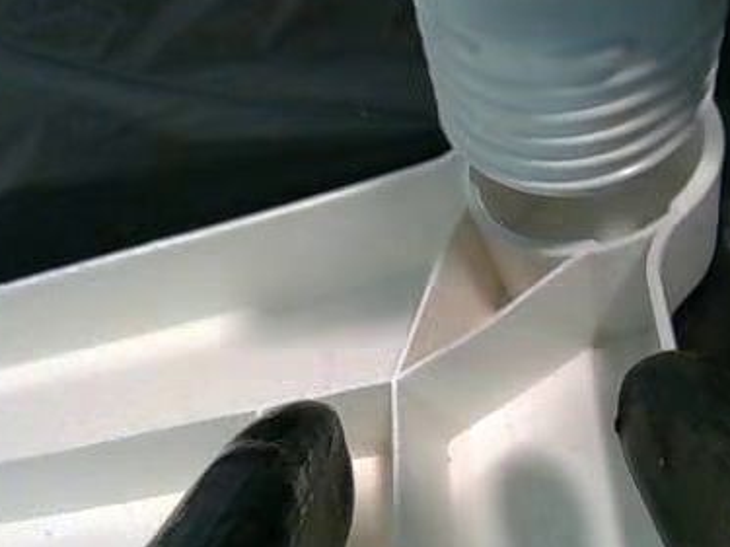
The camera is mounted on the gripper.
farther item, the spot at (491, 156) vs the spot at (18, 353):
the spot at (18, 353)
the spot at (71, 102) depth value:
0.286 m
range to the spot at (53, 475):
0.206 m
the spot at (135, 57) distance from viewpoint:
0.285 m
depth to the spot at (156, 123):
0.264 m
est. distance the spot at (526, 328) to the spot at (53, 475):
0.129 m
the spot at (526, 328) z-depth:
0.161 m
